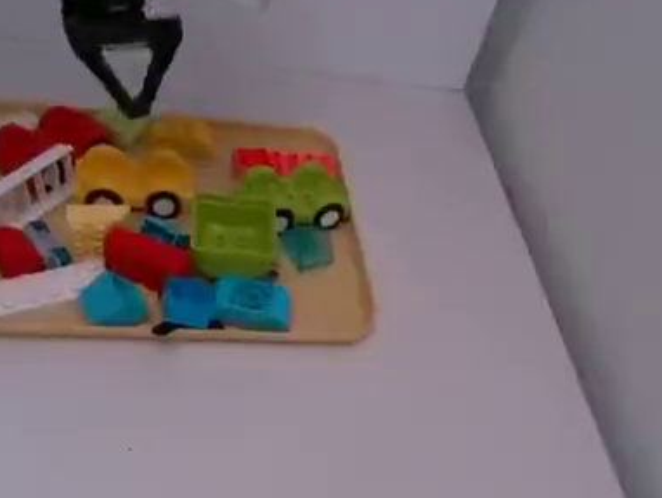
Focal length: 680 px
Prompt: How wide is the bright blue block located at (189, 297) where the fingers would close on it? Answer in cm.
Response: ~3.7 centimetres

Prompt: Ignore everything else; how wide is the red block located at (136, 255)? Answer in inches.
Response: ~1.4 inches

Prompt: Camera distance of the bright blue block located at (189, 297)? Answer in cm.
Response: ~48.7 centimetres

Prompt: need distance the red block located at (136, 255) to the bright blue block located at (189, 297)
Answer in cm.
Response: ~5.4 centimetres

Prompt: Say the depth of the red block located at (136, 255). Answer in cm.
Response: ~50.0 centimetres

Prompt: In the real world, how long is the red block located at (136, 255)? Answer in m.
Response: ~0.066 metres

